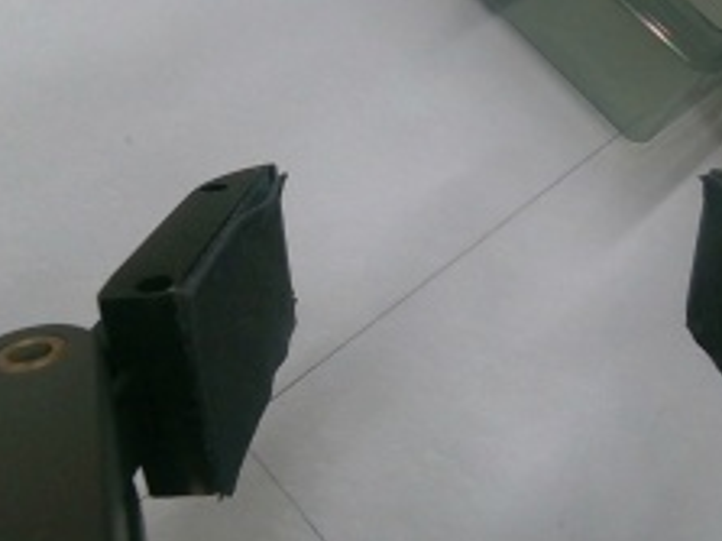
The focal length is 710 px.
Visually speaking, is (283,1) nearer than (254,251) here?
No

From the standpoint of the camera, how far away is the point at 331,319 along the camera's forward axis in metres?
0.144

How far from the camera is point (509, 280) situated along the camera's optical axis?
0.152 m

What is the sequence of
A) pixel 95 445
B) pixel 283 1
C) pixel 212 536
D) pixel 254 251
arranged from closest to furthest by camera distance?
pixel 95 445, pixel 254 251, pixel 212 536, pixel 283 1

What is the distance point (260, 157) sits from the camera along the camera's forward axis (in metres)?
0.158

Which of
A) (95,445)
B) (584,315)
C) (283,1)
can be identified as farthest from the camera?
(283,1)

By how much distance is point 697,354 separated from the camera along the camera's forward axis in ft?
0.491

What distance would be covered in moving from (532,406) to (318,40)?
10.0 centimetres

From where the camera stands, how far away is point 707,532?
0.133m

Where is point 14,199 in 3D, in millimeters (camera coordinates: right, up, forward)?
(-67, 14, 147)

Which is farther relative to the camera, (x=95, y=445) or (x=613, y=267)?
(x=613, y=267)

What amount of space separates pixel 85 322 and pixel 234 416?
0.060 meters

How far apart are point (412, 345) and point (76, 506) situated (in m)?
0.091

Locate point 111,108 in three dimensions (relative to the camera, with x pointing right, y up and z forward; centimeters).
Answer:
(-5.3, 3.5, 15.8)

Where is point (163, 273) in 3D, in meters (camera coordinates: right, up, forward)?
(-0.021, 0.000, 0.080)

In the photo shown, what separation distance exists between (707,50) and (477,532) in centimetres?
10.5

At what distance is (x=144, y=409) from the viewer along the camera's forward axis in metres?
0.082

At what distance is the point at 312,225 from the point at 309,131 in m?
0.024

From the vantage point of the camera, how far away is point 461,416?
0.452 feet

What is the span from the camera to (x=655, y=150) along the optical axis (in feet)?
0.565

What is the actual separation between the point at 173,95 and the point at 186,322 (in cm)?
9.8

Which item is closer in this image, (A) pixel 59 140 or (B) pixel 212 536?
(B) pixel 212 536

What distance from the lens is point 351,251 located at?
15.1 centimetres
